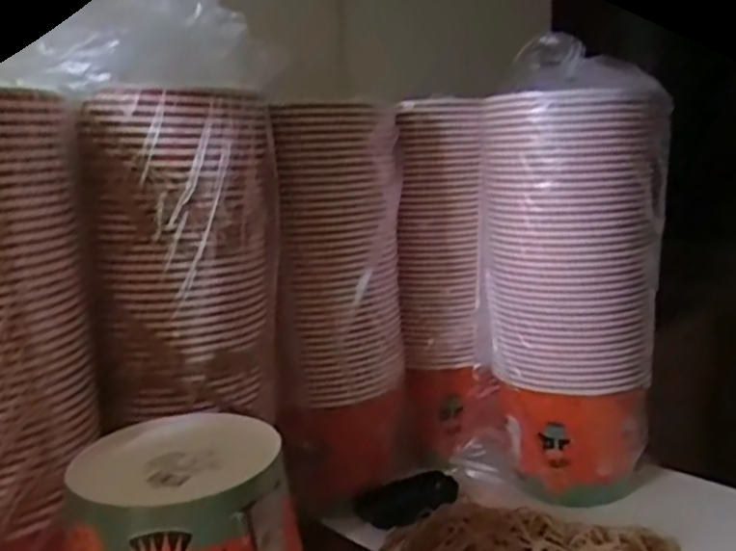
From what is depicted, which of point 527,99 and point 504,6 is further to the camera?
point 504,6

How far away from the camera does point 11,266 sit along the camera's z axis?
0.477 meters

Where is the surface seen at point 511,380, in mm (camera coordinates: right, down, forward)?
(155, 113, 766)

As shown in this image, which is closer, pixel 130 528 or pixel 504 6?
pixel 130 528

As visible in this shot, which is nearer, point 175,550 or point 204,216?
point 175,550

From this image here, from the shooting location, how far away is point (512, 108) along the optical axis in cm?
70.2

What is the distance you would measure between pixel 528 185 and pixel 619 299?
15.4 centimetres

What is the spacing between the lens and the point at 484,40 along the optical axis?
2.982ft

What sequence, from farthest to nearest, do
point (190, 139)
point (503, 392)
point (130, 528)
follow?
1. point (503, 392)
2. point (190, 139)
3. point (130, 528)

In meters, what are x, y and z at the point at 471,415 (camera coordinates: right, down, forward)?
(0.115, 0.156, 0.789)

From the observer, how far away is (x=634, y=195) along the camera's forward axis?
2.353ft

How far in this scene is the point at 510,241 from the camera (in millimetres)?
748

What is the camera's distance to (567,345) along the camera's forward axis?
75.0cm

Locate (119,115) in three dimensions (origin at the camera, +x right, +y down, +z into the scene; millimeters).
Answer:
(-192, -124, 547)

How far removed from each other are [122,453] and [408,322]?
41.6cm

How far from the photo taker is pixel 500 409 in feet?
2.536

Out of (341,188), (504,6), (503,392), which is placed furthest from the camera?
(504,6)

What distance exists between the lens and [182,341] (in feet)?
1.895

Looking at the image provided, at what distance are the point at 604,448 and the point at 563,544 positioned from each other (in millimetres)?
158

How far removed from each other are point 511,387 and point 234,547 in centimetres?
42.0

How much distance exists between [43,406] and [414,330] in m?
0.420

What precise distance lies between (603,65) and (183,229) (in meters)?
0.476

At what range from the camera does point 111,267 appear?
57.0 cm
